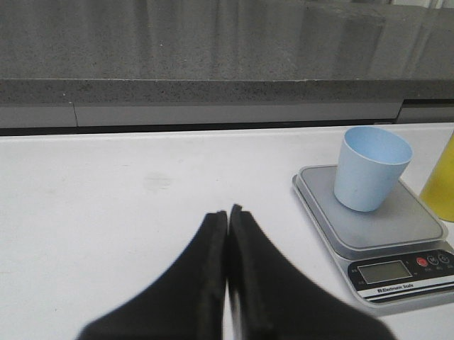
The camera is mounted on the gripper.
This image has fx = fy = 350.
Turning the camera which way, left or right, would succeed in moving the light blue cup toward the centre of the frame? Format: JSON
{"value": "right"}
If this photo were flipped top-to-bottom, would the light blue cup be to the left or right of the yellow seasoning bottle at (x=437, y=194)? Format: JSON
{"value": "left"}
